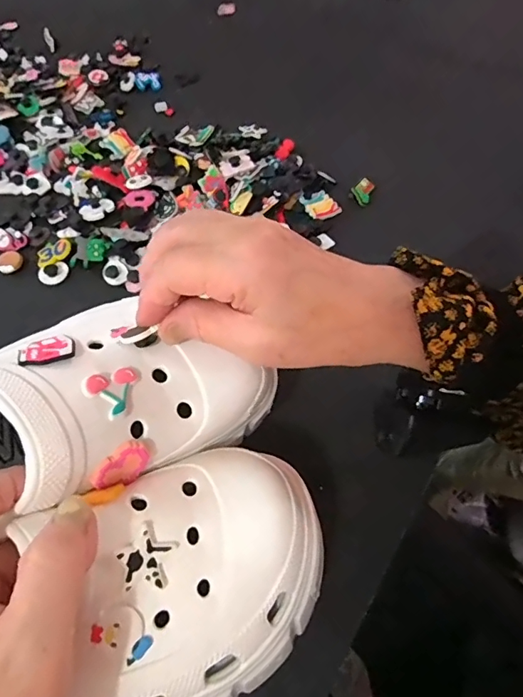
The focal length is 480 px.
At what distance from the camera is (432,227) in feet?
2.559

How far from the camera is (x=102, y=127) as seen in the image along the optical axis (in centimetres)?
50.5

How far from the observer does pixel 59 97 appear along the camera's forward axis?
0.527m

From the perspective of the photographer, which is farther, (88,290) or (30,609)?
(88,290)

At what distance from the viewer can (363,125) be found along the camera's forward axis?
754 millimetres

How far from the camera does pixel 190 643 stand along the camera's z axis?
0.689 feet

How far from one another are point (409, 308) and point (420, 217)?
61.9 centimetres

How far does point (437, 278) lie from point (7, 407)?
211mm

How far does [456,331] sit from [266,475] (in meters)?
0.114

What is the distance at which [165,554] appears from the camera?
0.693 ft

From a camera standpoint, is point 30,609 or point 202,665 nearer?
point 30,609

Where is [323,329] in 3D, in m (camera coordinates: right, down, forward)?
(0.028, -0.008, 0.215)

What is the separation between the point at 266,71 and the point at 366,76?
0.575ft

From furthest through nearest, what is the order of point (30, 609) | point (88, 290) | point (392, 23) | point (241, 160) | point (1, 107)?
point (392, 23), point (1, 107), point (241, 160), point (88, 290), point (30, 609)

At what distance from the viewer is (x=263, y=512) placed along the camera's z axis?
0.226m

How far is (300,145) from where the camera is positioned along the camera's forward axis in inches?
32.51

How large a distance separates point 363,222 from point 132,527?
1.139 feet

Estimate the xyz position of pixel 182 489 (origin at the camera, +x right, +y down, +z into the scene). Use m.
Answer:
(-0.038, 0.067, 0.229)

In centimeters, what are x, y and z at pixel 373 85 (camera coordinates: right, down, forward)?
(16.5, -38.8, 70.8)

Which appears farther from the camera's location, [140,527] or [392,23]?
[392,23]

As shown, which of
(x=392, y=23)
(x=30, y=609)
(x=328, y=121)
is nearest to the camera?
(x=30, y=609)

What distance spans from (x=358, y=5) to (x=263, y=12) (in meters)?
0.150

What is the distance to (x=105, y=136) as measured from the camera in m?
0.493
